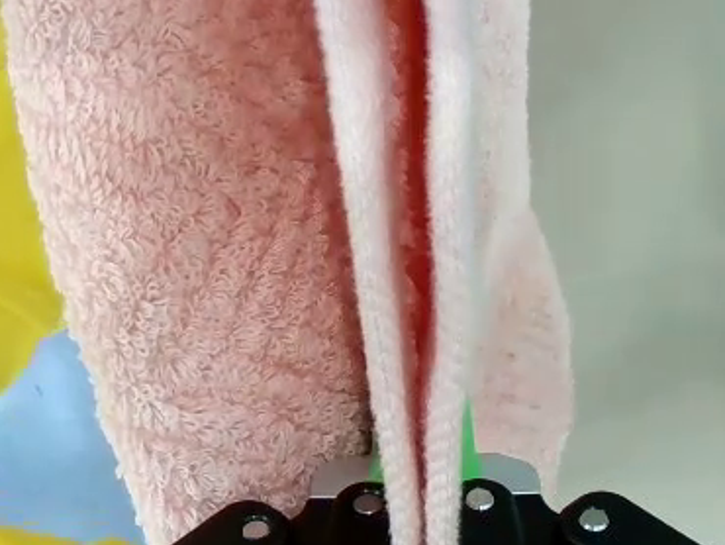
Please compare pixel (684,471) and pixel (714,138) and say which is nearer to the camera.
pixel (714,138)
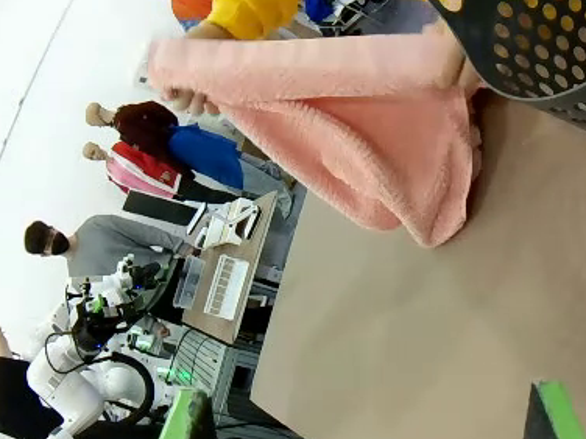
Please compare pixel (38,302) and pixel (259,209) and say which is nearer to the camera.
pixel (259,209)
